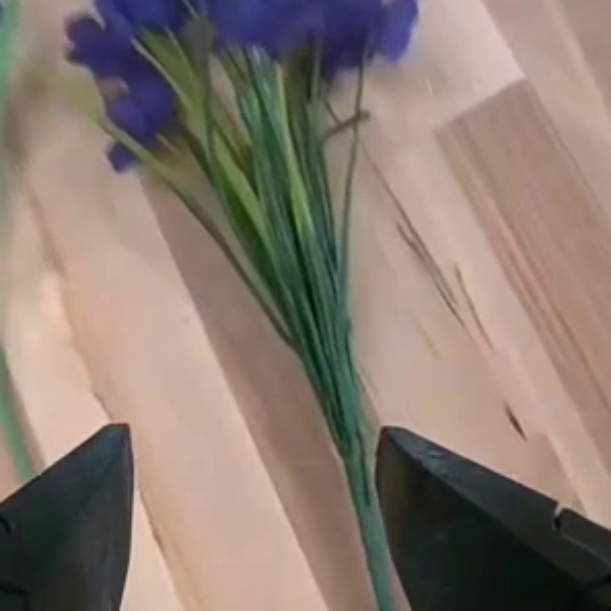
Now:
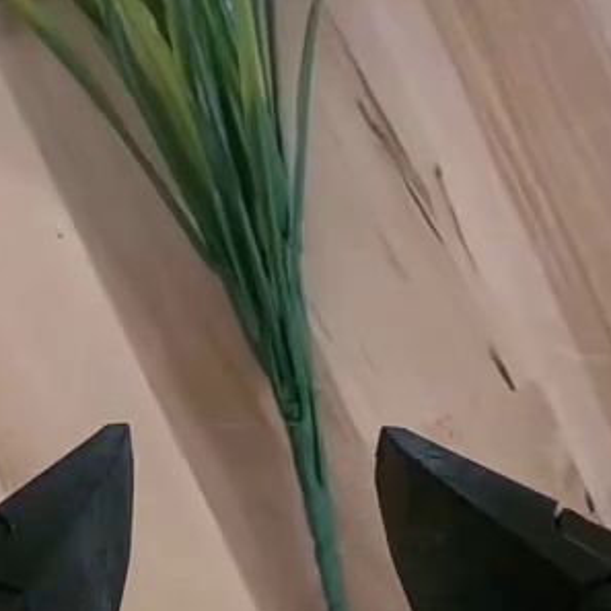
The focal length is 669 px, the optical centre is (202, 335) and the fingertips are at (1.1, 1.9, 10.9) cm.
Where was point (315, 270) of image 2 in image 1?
[368, 350]
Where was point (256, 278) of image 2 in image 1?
[314, 347]
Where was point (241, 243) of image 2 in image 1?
[305, 324]
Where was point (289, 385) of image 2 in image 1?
[340, 427]
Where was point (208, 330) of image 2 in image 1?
[291, 392]
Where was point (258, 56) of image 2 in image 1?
[314, 194]
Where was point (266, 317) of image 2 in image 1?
[322, 374]
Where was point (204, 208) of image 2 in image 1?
[281, 302]
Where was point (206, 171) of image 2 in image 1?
[283, 279]
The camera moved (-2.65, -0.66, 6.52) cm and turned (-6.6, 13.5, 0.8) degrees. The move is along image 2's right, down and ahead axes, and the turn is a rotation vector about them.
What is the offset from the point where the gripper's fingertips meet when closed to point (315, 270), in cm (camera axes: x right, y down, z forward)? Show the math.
Same point in image 1: (368, 350)
Lens distortion: small
Corrected for the turn = (368, 350) rotated by (6.6, -13.5, -0.8) degrees = (207, 272)
Shift in x = 207 - 315 = -108 px
Pixels from centre = 207 - 202 = 5 px
Depth = (focal length * move right - pixels from centre * move ahead) / shift = (669 * (-2.65) - 5 * 6.52) / (-108) = (-1772.85 - 32.6) / (-108) = -1805.45 / (-108) = 16.7 cm
Right of the camera = (x - centre x) * depth / focal length = (315 - 202) * 16.7 / 669 = 2.8 cm
Down from the camera = (y - centre y) * depth / focal length = (270 - 335) * 16.7 / 669 = -1.6 cm
Offset = (right, down, depth) - fingertips = (2.8, -1.6, 16.7) - (1.1, 1.9, 10.9) = (1.7, -3.5, 5.8) cm
Would the fingertips close on that exact spot? no
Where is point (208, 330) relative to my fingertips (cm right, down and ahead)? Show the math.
Same point in image 1: (291, 392)
Lens distortion: small
Corrected for the turn = (291, 392) rotated by (6.6, -13.5, -0.8) degrees = (133, 314)
Shift in x = 133 - 208 = -75 px
Pixels from centre = 133 - 202 = -69 px
Depth = (focal length * move right - pixels from centre * move ahead) / shift = (669 * (-2.65) - (-69) * 6.52) / (-75) = (-1772.85 - (-449.88)) / (-75) = -1322.97 / (-75) = 17.6 cm
Right of the camera = (x - centre x) * depth / focal length = (208 - 202) * 17.6 / 669 = 0.2 cm
Down from the camera = (y - centre y) * depth / focal length = (330 - 335) * 17.6 / 669 = -0.1 cm
Offset = (right, down, depth) - fingertips = (0.2, -0.1, 17.6) - (1.1, 1.9, 10.9) = (-0.9, -2.0, 6.7) cm
Would the fingertips close on that exact spot? no
